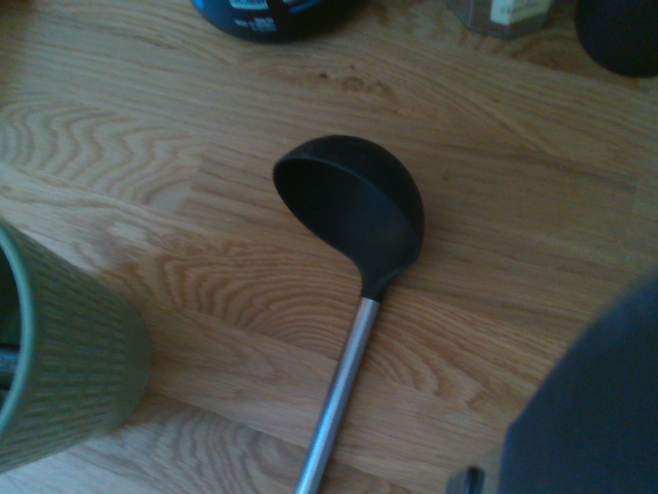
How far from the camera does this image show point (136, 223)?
38.3 cm

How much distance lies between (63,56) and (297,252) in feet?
0.675

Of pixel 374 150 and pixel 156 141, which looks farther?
pixel 156 141

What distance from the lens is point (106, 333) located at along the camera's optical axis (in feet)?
0.983

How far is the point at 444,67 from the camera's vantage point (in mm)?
379

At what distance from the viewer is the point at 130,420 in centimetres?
36.1

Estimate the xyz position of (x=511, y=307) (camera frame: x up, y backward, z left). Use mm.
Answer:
(-32, -349, -102)

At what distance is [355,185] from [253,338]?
106mm

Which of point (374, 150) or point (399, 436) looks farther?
point (399, 436)

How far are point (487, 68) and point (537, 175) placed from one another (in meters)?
0.072

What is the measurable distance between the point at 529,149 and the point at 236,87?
182mm

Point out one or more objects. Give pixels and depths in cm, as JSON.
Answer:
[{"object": "thin grey handle", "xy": [344, 379], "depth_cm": 34.0}]

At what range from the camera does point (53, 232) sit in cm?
38.9

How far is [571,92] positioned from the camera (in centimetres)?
36.7

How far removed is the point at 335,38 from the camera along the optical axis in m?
0.390

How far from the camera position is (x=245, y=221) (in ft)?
1.230

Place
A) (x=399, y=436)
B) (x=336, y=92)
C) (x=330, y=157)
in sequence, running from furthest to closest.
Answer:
(x=336, y=92)
(x=399, y=436)
(x=330, y=157)

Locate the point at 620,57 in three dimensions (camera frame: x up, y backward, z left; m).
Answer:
(0.107, -0.351, -0.163)
